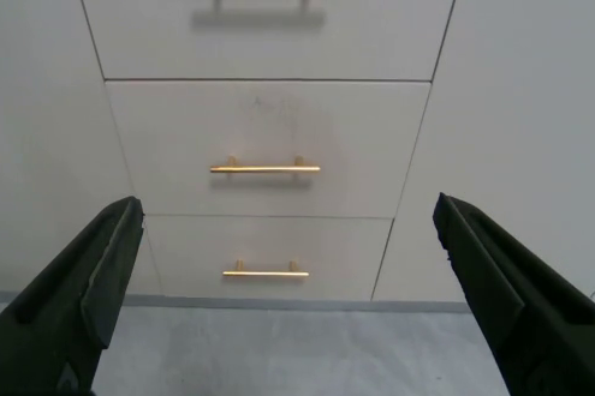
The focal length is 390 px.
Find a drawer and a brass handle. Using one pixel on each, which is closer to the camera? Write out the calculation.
Drawer: at (357, 40), depth ≈ 46.5 cm
Brass handle: at (293, 274), depth ≈ 76.2 cm
Comparison: 46.5 < 76.2
Closer to the camera: drawer
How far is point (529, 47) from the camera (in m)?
0.469
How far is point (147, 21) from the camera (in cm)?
45.5
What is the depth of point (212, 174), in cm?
61.5
